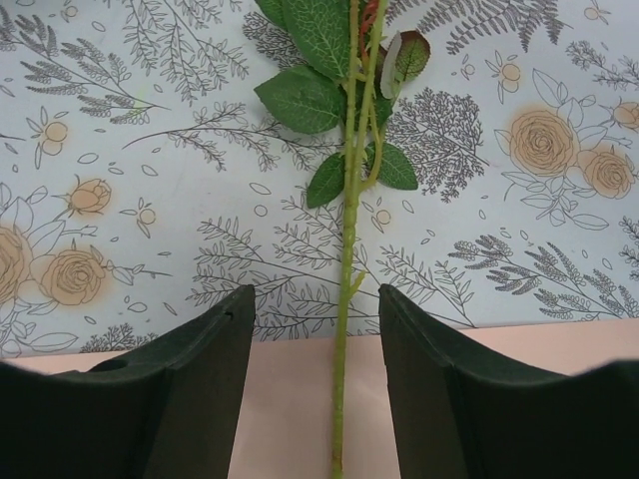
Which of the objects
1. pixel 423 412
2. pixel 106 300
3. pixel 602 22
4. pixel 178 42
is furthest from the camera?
pixel 602 22

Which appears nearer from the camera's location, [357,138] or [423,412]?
[423,412]

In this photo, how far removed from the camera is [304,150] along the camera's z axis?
0.666ft

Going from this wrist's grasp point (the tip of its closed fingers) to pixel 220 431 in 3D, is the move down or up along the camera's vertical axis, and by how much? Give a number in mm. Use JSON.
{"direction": "down", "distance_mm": 28}

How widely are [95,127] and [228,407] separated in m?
0.16

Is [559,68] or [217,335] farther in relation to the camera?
[559,68]

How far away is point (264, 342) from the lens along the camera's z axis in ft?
0.61

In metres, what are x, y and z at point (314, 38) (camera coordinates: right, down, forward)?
(-0.003, -0.098, 0.185)

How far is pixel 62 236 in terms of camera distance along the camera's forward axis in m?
0.19

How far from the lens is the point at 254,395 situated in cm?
18.1

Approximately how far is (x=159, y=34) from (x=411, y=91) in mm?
139

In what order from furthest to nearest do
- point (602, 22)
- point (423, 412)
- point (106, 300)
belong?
point (602, 22)
point (106, 300)
point (423, 412)

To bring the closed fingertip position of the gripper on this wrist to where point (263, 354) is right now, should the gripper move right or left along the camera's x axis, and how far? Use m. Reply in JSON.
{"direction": "left", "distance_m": 0.025}

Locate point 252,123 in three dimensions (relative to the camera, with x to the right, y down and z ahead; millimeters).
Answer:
(-35, -63, 203)

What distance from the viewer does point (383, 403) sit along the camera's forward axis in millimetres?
185

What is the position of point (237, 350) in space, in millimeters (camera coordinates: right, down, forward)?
(-25, 32, 116)

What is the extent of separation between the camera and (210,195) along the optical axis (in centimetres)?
19.6

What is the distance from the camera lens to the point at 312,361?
18.6cm

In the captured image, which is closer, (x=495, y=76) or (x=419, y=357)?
(x=419, y=357)

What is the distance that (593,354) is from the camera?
19.7cm

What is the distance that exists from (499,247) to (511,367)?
0.14 meters

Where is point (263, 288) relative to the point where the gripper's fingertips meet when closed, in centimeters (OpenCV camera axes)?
(-2.6, 0.3, 4.1)

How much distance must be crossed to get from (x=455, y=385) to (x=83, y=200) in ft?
0.63

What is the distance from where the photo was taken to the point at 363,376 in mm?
186

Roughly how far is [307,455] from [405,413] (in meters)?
0.10

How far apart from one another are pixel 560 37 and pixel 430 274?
0.534 feet

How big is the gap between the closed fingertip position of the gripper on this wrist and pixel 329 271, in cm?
4.6
